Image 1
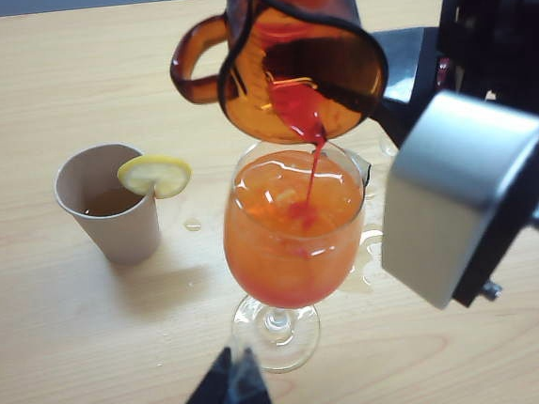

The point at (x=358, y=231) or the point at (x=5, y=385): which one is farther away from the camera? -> Farther: the point at (x=5, y=385)
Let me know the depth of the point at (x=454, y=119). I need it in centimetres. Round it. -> It's about 8cm away.
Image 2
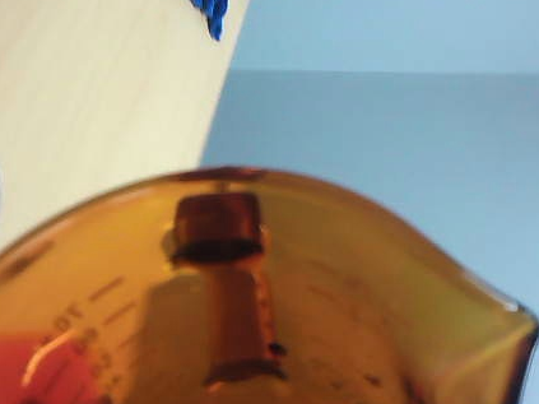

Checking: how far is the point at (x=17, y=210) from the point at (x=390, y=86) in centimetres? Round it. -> Around 198cm.
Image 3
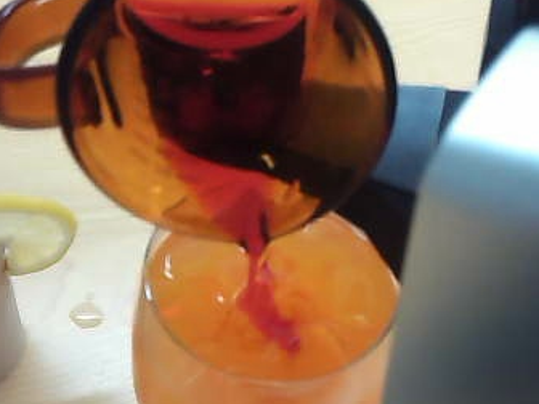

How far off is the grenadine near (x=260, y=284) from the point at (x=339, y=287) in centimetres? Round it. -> 2cm
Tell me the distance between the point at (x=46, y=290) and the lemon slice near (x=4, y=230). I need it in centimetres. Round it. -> About 11cm, straight-line.
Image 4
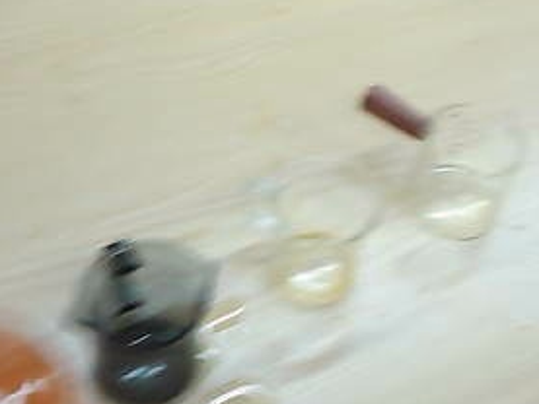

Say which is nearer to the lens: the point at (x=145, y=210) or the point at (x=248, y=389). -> The closer one is the point at (x=248, y=389).
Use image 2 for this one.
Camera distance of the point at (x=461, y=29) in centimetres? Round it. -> 205cm.
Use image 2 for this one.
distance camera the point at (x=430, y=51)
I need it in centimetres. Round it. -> About 216cm from the camera.
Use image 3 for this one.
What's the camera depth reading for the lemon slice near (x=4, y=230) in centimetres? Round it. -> That's 30cm.
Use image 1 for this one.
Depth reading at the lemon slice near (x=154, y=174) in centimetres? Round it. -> Roughly 33cm.
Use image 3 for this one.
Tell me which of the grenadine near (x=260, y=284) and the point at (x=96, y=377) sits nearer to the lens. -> The grenadine near (x=260, y=284), I think.
